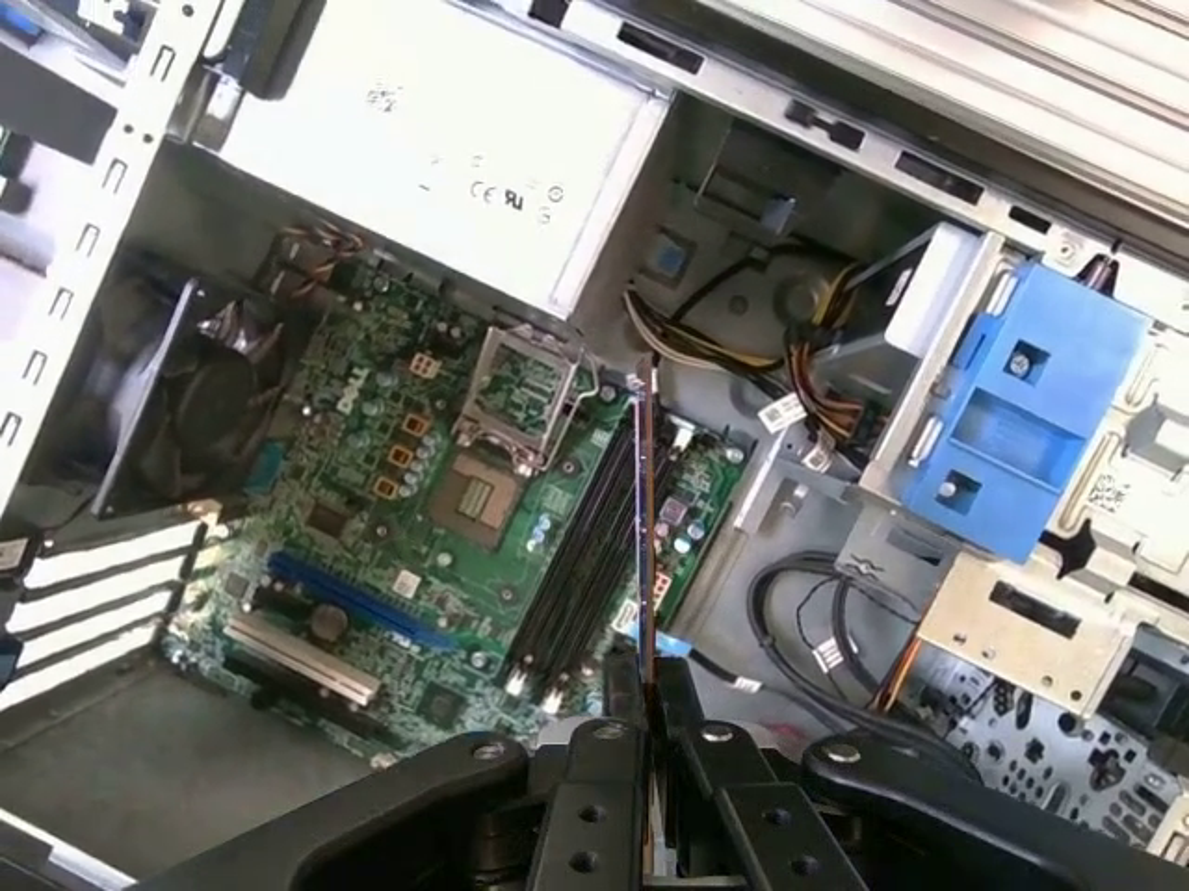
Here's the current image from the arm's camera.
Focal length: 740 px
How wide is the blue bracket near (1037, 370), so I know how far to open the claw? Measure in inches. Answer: Just about 1.7 inches.
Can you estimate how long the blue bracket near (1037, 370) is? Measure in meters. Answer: 0.081 meters.
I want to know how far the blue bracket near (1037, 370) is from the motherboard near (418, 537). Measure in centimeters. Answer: Estimated: 29.1 centimeters.
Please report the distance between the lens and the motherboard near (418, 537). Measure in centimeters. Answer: Around 38.9 centimeters.
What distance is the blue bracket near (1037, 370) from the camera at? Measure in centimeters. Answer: Around 21.8 centimeters.
